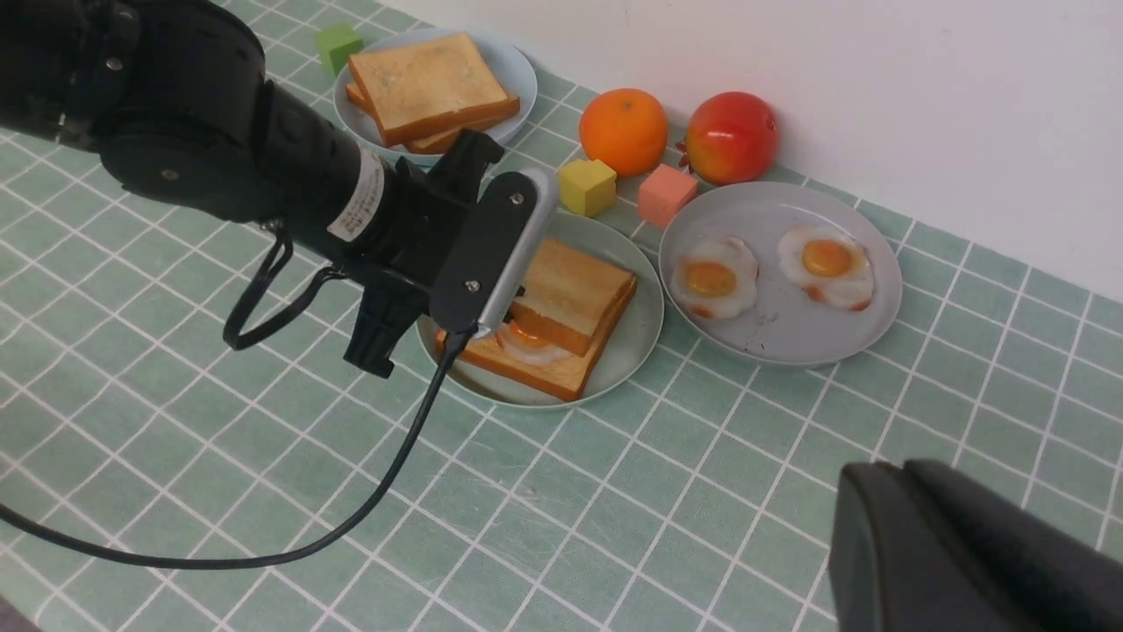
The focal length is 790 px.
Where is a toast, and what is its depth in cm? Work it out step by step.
Position in the image: (431, 89)
Opposite edges: (368, 103), (489, 67)
Span in pixels = √((489 − 368)² + (103 − 67)²) = 126 px
True span ≈ 11.6 cm
Depth = focal length × true span ÷ span in pixels = 790 × 11.6 ÷ 126 = 72.7 cm
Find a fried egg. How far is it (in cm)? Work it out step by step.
Position in the image: (715, 273)
Opposite edges: (672, 277), (757, 277)
Span in pixels = 757 − 672 = 85 px
True span ≈ 6.7 cm
Depth = focal length × true span ÷ span in pixels = 790 × 6.7 ÷ 85 = 62.3 cm
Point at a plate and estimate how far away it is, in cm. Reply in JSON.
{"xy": [793, 332], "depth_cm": 59.9}
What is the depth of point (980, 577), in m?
0.086
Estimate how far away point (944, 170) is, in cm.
62.8
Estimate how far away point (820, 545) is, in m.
0.503
